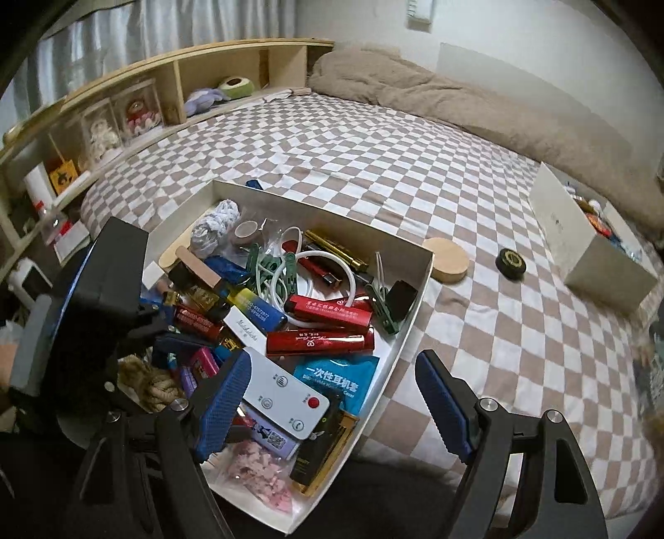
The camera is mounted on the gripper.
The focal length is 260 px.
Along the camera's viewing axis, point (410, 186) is 491 millimeters out.
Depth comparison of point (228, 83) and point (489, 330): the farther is point (228, 83).
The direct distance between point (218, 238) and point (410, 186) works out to 390 millimeters.
